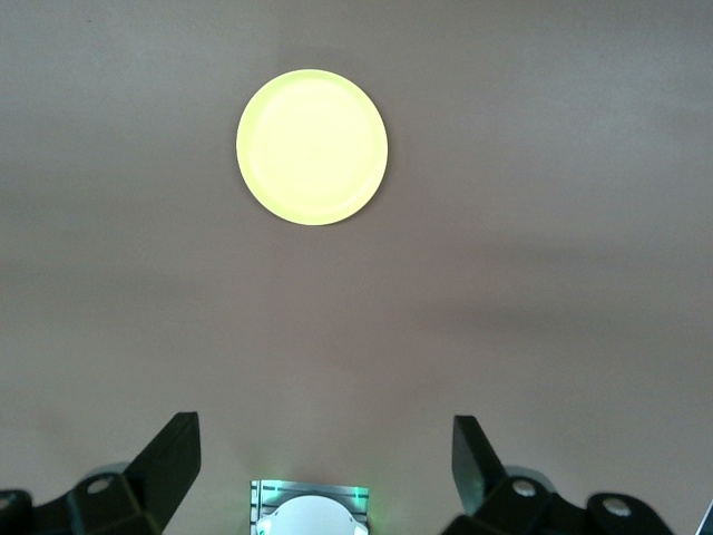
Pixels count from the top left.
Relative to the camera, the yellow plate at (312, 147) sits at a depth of 0.540 m.
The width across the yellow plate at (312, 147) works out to 0.186 m.
